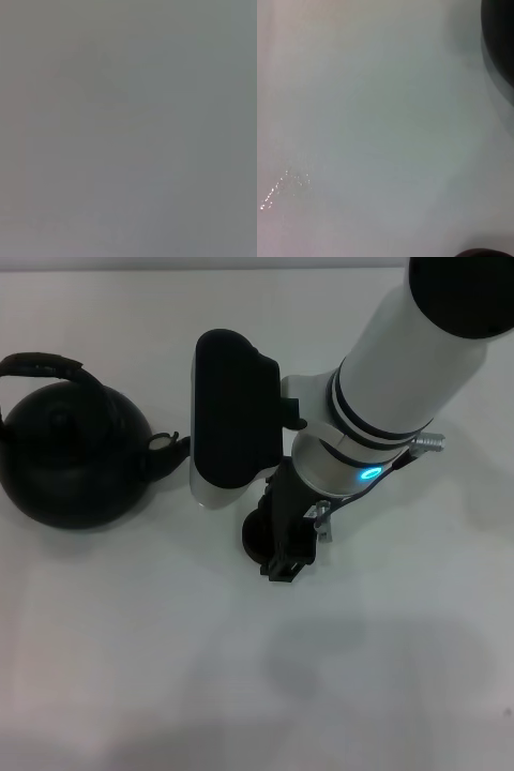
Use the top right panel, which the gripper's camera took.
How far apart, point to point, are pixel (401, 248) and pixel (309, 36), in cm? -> About 15.7 centimeters.
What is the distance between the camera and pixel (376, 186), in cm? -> Around 21.0 centimeters.
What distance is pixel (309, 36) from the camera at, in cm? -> Approximately 23.6 centimeters.
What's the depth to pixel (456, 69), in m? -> The depth is 0.235 meters.
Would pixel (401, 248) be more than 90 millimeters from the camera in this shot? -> yes
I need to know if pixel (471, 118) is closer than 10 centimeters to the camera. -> no
